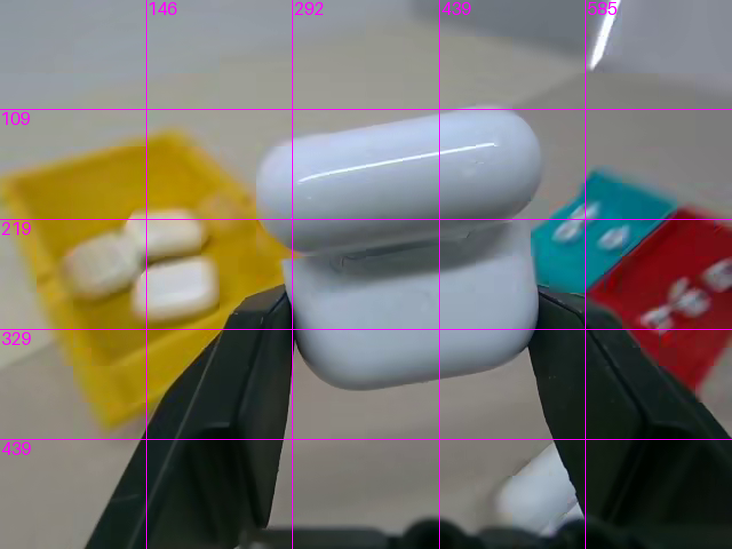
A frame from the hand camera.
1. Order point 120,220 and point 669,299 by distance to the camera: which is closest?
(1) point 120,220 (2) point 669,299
2
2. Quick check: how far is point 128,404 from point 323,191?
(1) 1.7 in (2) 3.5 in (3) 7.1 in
3
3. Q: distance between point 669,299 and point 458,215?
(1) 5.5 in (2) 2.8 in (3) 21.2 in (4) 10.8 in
4
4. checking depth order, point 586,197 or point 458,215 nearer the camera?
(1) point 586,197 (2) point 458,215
2
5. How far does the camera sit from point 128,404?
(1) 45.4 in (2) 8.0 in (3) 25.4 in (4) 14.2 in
2
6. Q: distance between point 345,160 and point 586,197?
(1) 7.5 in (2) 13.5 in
2
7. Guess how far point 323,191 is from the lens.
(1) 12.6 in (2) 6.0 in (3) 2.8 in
3
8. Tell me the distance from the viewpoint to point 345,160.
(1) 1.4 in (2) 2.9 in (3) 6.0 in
2
